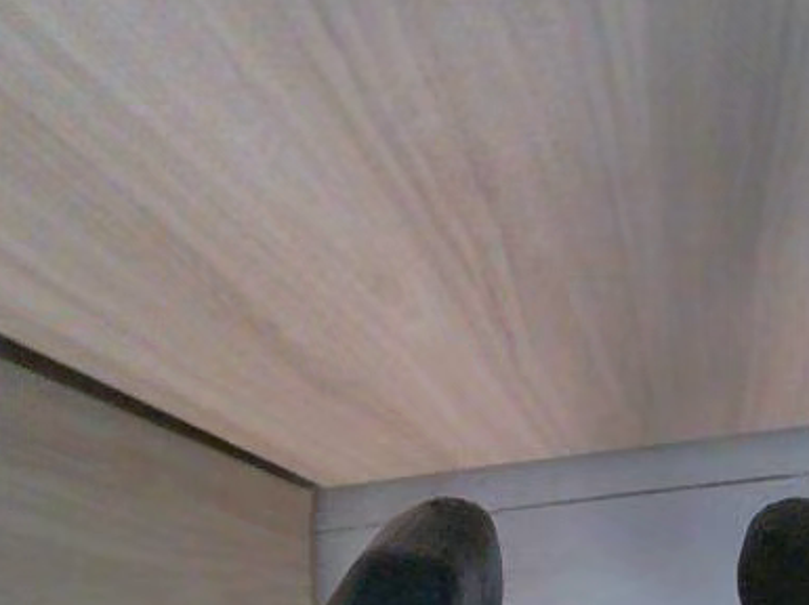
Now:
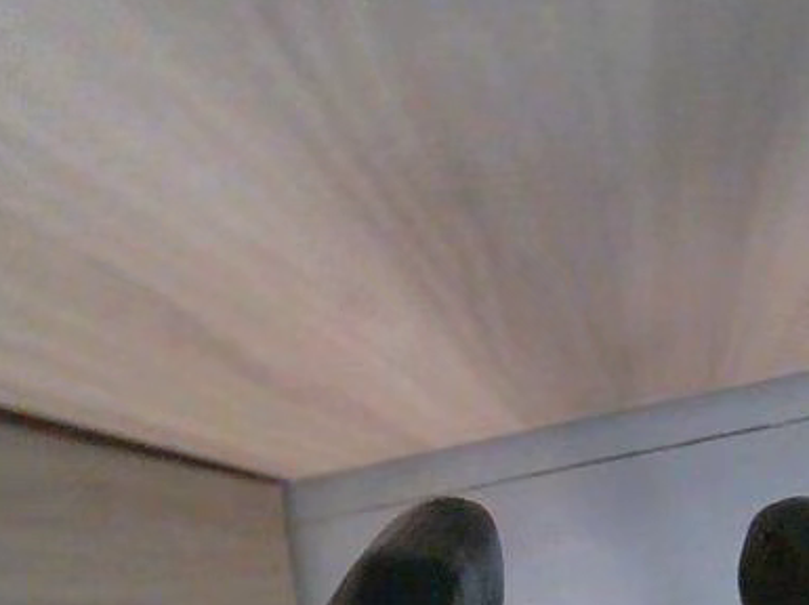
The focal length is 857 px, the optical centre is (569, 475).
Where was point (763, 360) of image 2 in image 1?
[786, 404]
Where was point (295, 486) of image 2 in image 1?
[325, 492]
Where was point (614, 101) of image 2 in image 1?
[618, 94]
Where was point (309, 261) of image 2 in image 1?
[340, 236]
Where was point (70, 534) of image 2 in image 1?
[101, 492]
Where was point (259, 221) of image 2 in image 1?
[294, 188]
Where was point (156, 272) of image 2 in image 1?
[200, 231]
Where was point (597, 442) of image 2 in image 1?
[620, 476]
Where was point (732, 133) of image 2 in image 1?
[732, 139]
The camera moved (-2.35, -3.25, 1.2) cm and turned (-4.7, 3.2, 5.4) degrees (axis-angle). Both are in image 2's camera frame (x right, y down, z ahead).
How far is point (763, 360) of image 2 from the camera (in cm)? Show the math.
Match in image 1: (786, 404)
Lens distortion: small
Without the rotation = (786, 404) rotated by (4.7, -3.2, -5.4) degrees = (727, 316)
Shift in y = 316 - 360 = -44 px
Pixels from centre = 316 - 475 = -159 px
Depth = (focal length * move down - pixels from centre * move ahead) / shift = (857 * (-3.25) - (-159) * 1.2) / (-44) = (-2785.25 - (-190.8)) / (-44) = -2594.45 / (-44) = 59.0 cm
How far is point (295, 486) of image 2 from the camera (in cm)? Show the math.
Match in image 1: (325, 492)
Lens distortion: small
Without the rotation = (325, 492) rotated by (4.7, -3.2, -5.4) degrees = (272, 447)
Shift in y = 447 - 486 = -39 px
Pixels from centre = 447 - 475 = -28 px
Depth = (focal length * move down - pixels from centre * move ahead) / shift = (857 * (-3.25) - (-28) * 1.2) / (-39) = (-2785.25 - (-33.6)) / (-39) = -2751.65 / (-39) = 70.6 cm
